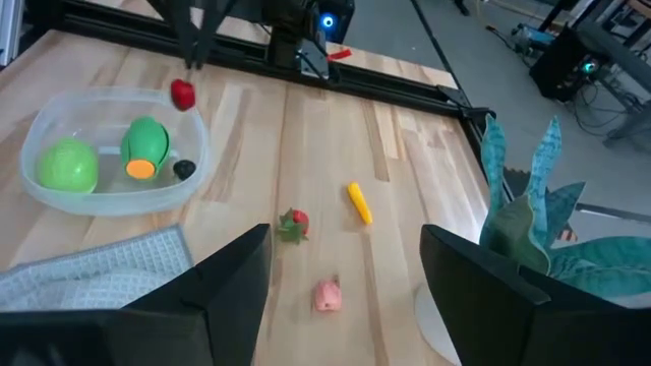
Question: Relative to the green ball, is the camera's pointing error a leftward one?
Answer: no

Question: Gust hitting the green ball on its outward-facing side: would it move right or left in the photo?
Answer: right

